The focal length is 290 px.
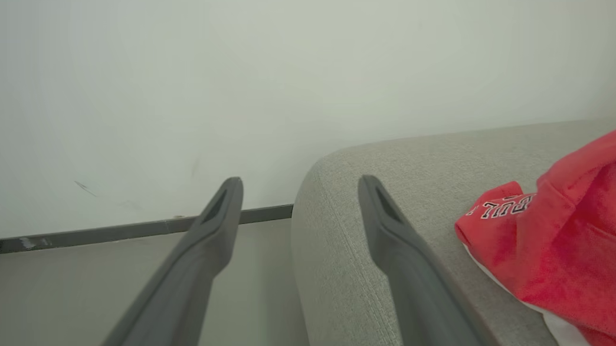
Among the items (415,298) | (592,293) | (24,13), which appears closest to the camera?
(415,298)

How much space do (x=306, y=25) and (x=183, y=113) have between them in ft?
1.031

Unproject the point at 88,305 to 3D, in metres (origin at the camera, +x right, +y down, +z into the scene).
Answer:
(-0.490, 0.295, 0.587)

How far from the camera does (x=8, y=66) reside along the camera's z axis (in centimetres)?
52.3

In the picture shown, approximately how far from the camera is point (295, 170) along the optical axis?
0.771m

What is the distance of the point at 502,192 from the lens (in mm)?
280

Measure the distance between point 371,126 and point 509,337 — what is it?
59.1 cm

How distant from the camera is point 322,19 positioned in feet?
1.954

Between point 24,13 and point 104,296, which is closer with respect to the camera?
point 24,13

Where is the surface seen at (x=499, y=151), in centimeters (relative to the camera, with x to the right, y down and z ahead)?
(24.7, -2.7, 39.6)

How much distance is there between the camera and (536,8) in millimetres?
647

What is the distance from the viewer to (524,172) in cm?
34.9

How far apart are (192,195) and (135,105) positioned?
0.830ft

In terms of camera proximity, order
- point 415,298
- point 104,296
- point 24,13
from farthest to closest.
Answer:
point 104,296, point 24,13, point 415,298

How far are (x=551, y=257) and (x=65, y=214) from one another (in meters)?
0.931

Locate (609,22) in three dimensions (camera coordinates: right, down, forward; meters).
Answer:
(0.676, -0.338, 0.690)

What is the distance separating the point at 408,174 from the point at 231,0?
1.484 ft

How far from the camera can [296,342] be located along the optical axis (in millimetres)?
546

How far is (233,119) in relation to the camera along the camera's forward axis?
2.193 feet

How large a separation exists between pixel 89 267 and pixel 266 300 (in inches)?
18.39

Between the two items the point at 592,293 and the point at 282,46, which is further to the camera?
the point at 282,46

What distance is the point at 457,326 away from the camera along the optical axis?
0.060 metres

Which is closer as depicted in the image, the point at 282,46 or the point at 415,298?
the point at 415,298
